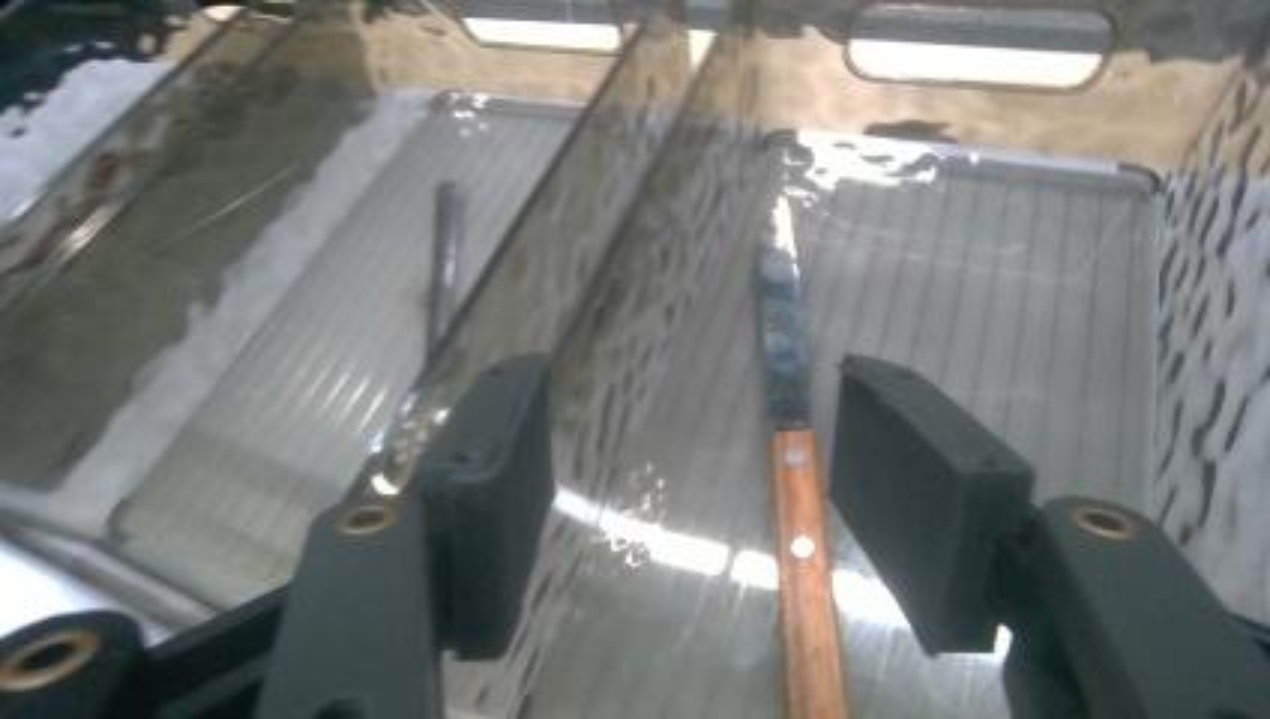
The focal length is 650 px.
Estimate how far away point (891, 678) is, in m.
0.172
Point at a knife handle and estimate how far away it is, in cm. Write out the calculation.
Pixel: (810, 612)
Opposite edges: (780, 576), (831, 573)
Size in pixels = √((831 - 780)² + (576 - 573)²) = 51 px
Real size ≈ 1.4 cm
Depth = focal length · real size / size in pixels = 650 · 1.4 / 51 = 17.8 cm
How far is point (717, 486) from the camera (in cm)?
20.8
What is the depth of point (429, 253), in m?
0.288
